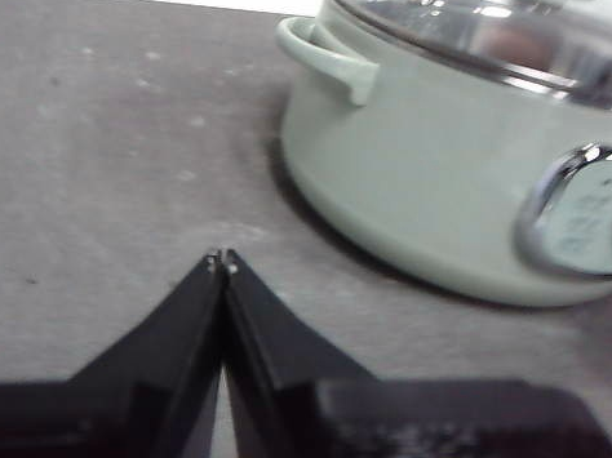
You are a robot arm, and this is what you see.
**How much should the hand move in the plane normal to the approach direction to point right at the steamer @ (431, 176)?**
105 mm right, 43 mm down

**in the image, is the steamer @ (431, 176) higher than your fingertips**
yes

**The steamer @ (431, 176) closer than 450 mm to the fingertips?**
yes

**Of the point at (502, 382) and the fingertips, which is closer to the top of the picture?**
the fingertips

